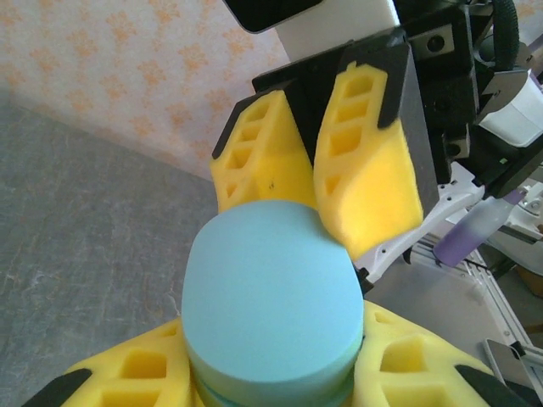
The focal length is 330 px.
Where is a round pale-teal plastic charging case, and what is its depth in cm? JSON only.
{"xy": [272, 304], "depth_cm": 6.7}
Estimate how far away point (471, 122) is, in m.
0.131
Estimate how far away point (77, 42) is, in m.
0.651
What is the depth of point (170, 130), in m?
0.742
